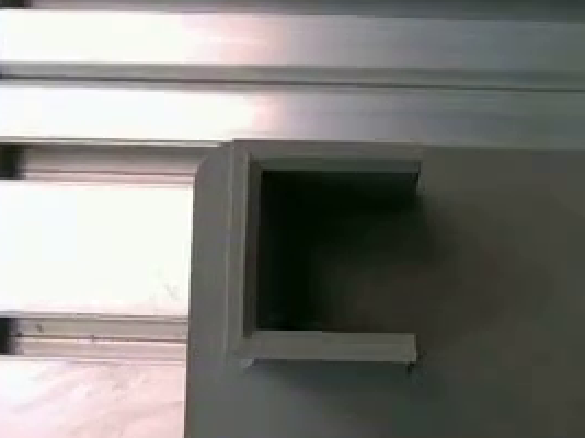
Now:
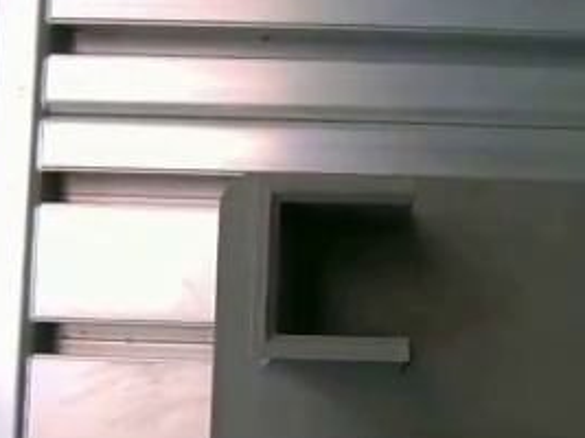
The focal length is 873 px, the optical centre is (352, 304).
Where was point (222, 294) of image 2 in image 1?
[196, 283]
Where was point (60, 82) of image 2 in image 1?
[11, 40]
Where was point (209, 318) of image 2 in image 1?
[183, 312]
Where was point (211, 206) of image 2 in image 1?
[185, 183]
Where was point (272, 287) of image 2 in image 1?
[251, 273]
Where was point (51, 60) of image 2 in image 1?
[1, 15]
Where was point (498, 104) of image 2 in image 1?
[516, 64]
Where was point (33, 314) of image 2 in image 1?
out of view
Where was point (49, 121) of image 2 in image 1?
out of view
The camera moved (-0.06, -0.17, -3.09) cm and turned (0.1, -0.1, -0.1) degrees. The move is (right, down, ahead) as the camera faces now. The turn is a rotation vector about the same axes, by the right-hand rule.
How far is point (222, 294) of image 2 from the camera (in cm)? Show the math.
Same point in image 1: (196, 283)
Lens distortion: small
With the camera's turn undone = (196, 283) rotated by (-0.1, 0.1, 0.1) degrees = (198, 284)
Shift in x = 198 - 222 = -24 px
Pixels from centre = 198 - 352 = -154 px
Depth = (focal length · move right - pixels from centre · move ahead) / shift = (873 · (-0.06) - (-154) · (-3.09)) / (-24) = (-52.38 - 475.86) / (-24) = -528.24 / (-24) = 22.0 cm
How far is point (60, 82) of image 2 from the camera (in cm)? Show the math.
Same point in image 1: (11, 40)
Lens distortion: small
With the camera's turn undone = (11, 40) rotated by (-0.1, 0.1, 0.1) degrees = (13, 41)
Shift in x = 13 - 60 = -47 px
Pixels from centre = 13 - 352 = -339 px
Depth = (focal length · move right - pixels from centre · move ahead) / shift = (873 · (-0.06) - (-339) · (-3.09)) / (-47) = (-52.38 - 1047.51) / (-47) = -1099.89 / (-47) = 23.4 cm
